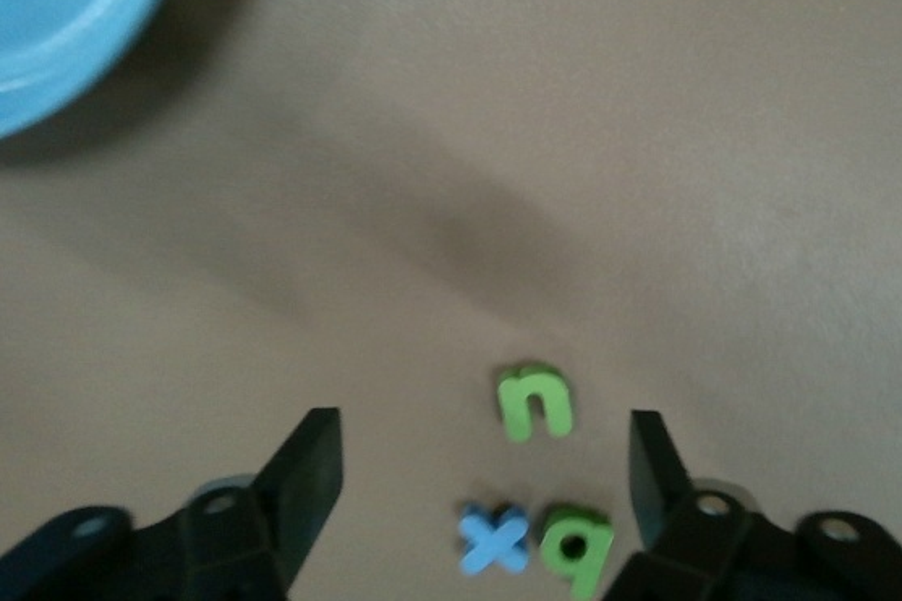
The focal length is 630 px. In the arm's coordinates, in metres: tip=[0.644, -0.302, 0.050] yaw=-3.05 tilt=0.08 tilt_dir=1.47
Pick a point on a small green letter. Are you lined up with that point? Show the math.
Small green letter: at (541, 381)
Spot straight below the gripper: (496, 369)
Offset right in the picture ≈ 0.016 m
Offset up in the picture ≈ -0.002 m
Picture right, in the arm's axes = (cos(yaw), sin(yaw)) = (cos(-3.05), sin(-3.05)) = (-0.996, -0.091)
Picture up, in the arm's axes = (-sin(yaw), cos(yaw)) = (0.091, -0.996)
Move = offset right * picture right + offset up * picture up = 0.016 * (-0.996, -0.091) + (-0.002) * (0.091, -0.996) = (-0.016, 0.001) m
New position = tip + move = (0.644, -0.302) + (-0.016, 0.001) = (0.628, -0.301) m
Distance to move = sqrt((-0.016)^2 + 0.001^2) = 0.016 m
Lined up (within 0.02 m)? 0.016 < 0.02, so yes
